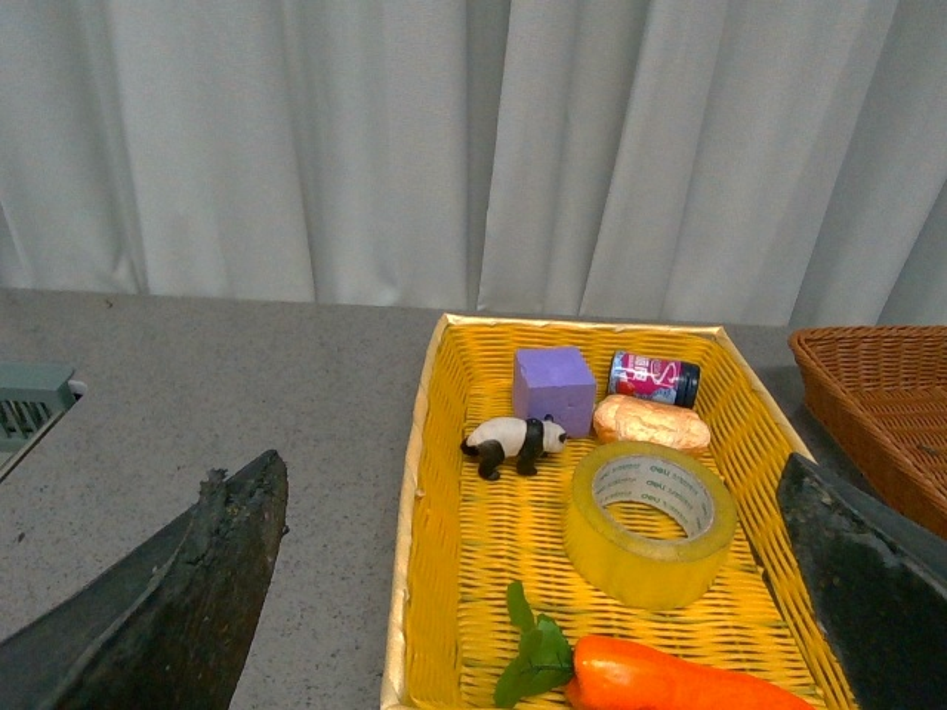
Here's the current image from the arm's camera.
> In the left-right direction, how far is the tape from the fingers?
Approximately 10.0 centimeters to the right.
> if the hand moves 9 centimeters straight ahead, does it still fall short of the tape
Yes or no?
yes
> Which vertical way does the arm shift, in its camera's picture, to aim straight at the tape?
Shift down.
